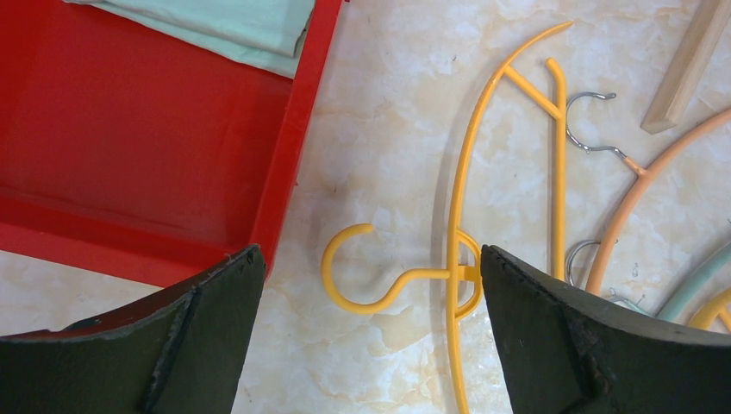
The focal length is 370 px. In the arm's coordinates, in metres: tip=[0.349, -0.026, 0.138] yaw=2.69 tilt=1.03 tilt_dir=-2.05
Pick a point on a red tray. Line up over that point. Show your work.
Red tray: at (153, 129)
Going straight down, the gripper lands at: (363, 260)
Gap right in the image ≈ -0.151 m
Gap up in the image ≈ 0.091 m
Image right, in the arm's axes = (cos(yaw), sin(yaw)) = (cos(2.69), sin(2.69)) = (-0.900, 0.436)
Image up, in the arm's axes = (-sin(yaw), cos(yaw)) = (-0.436, -0.900)
Move = gap right · image right + gap up · image up = -0.151 · (-0.900, 0.436) + 0.091 · (-0.436, -0.900) = (0.096, -0.148) m
Target = tip + move = (0.349, -0.026) + (0.096, -0.148) = (0.445, -0.174) m
Distance to move = √(0.096² + (-0.148)²) = 0.176 m
Lined up to begin with (within 0.02 m)? 0.176 ≥ 0.02, so no
